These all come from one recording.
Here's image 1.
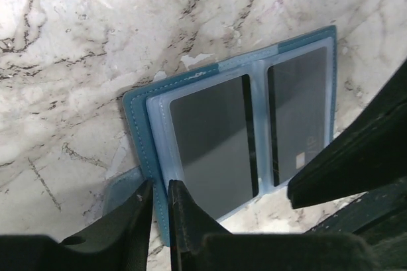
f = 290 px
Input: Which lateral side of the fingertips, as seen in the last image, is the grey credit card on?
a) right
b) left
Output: a) right
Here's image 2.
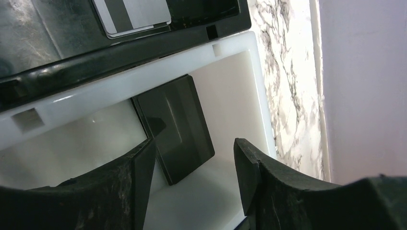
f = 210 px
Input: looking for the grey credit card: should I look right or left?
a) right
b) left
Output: b) left
